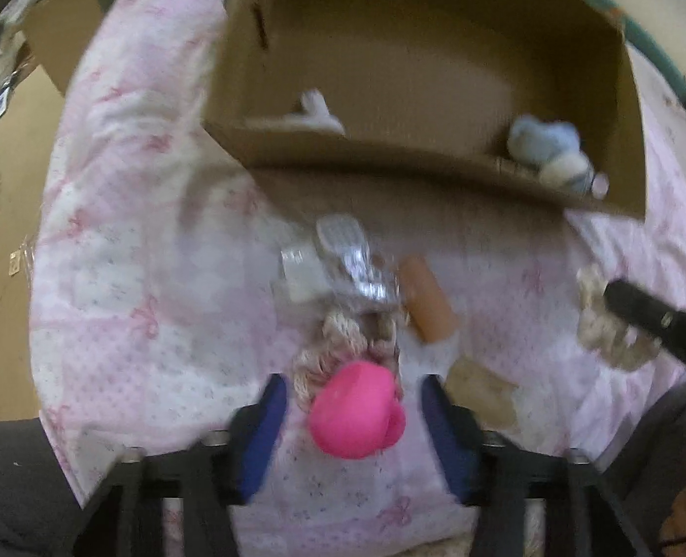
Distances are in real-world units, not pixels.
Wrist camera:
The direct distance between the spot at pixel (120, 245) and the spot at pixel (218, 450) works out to 146 millimeters.
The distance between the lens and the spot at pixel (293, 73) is 179 millimeters.
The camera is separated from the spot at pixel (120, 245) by 149 millimeters.
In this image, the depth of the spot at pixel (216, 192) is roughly 165 millimeters.
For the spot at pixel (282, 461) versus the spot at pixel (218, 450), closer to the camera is the spot at pixel (218, 450).
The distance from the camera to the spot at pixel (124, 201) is 150 millimeters.
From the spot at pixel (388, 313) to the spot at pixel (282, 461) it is 92 millimeters.
